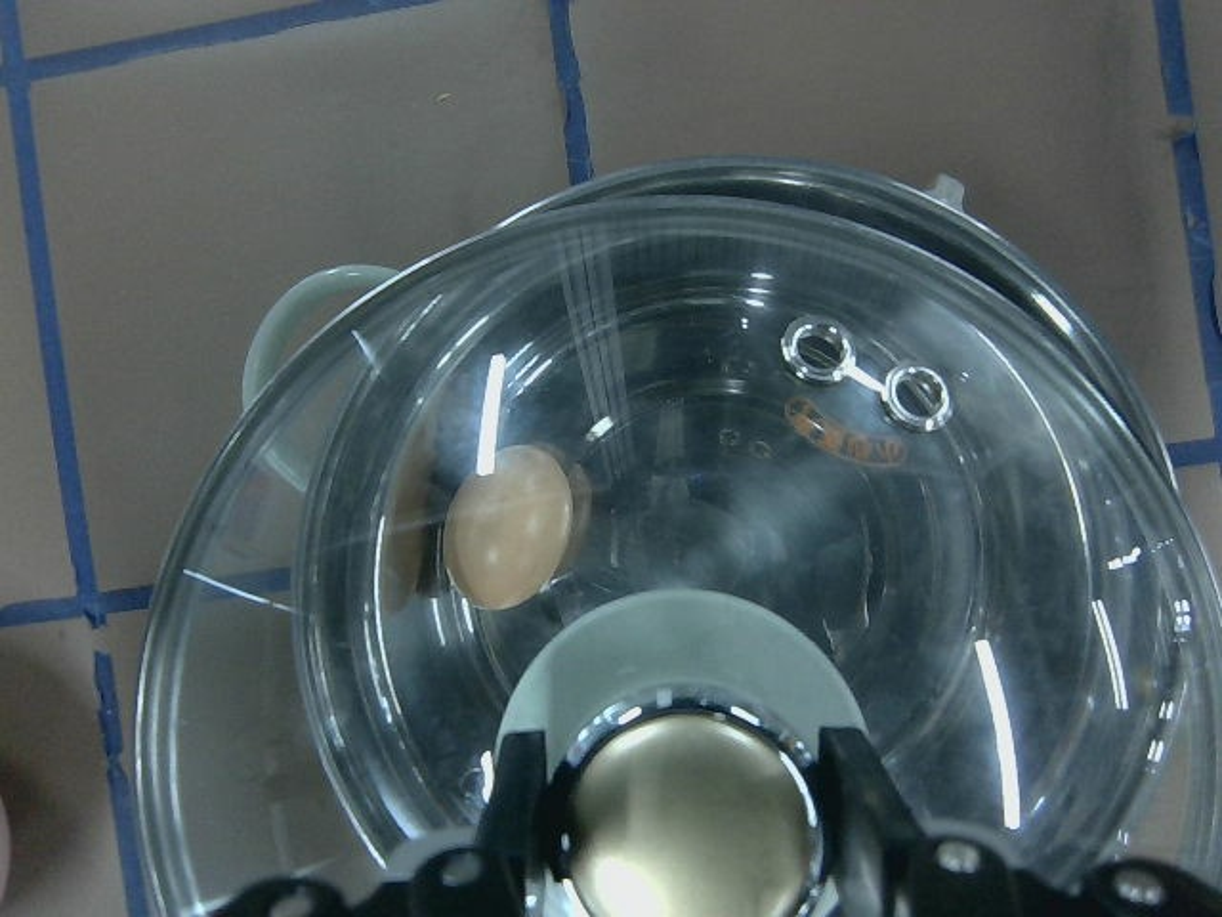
To fit around the tan egg seen at <510, 514>, the fingers should spread 4.4 centimeters.
The actual distance between the tan egg seen at <510, 514> and the lid seen at <527, 428> is close to 2.9 centimeters.
The z-distance from the camera to the tan egg seen at <510, 514> is 26.0 centimeters.
